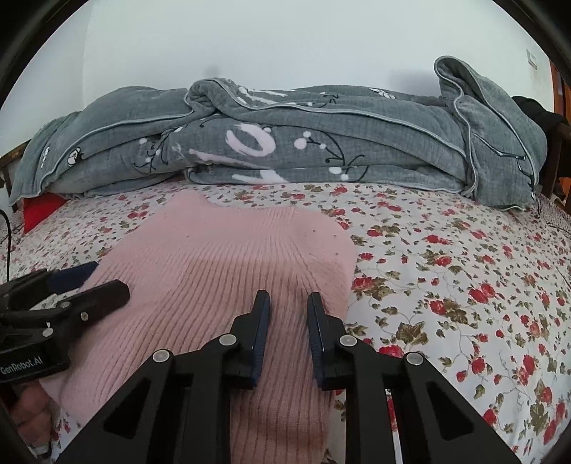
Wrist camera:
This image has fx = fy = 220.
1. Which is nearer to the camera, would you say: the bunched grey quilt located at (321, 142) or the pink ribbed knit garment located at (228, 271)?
the pink ribbed knit garment
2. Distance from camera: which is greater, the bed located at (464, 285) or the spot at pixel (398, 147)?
the spot at pixel (398, 147)
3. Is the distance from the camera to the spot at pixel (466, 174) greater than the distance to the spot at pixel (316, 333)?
yes
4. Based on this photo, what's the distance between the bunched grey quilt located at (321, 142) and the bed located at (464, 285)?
0.319 m
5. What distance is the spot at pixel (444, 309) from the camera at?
0.139 m
